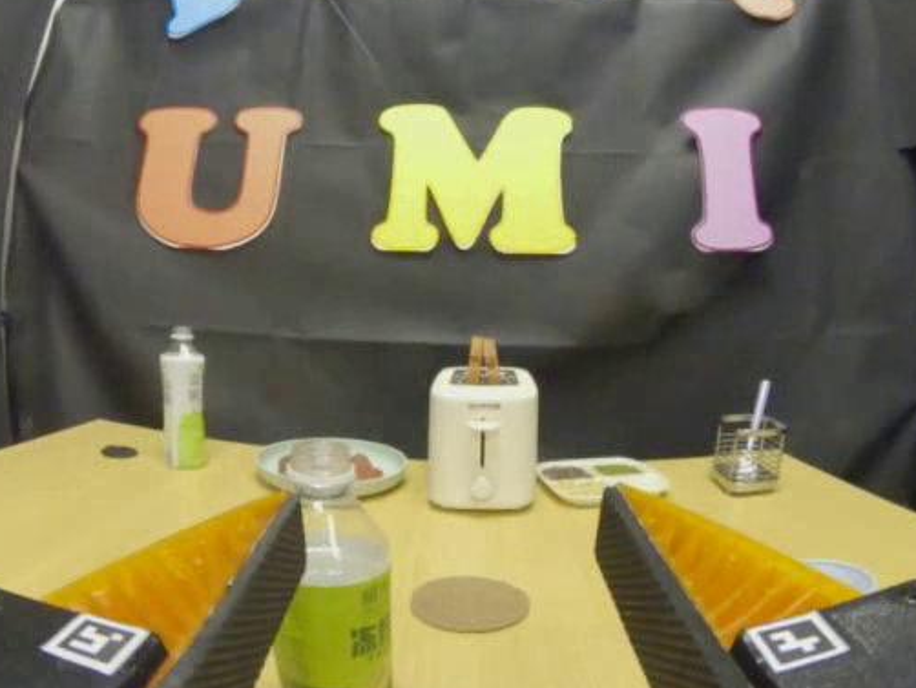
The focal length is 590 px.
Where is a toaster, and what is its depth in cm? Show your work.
Pixel: (478, 413)
Opposite edges: (429, 438), (537, 438)
Size in the image = 537 - 429 = 108 px
Physical size ≈ 11.7 cm
Depth = focal length × physical size / size in the image = 590 × 11.7 / 108 = 63.9 cm
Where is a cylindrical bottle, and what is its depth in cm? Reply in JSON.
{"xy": [333, 646], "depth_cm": 19.3}
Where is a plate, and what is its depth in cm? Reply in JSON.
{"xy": [380, 455], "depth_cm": 76.5}
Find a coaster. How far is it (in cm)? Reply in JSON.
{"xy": [462, 601], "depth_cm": 38.4}
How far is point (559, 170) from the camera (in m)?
0.987
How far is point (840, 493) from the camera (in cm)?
56.6
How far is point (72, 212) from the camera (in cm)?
90.2
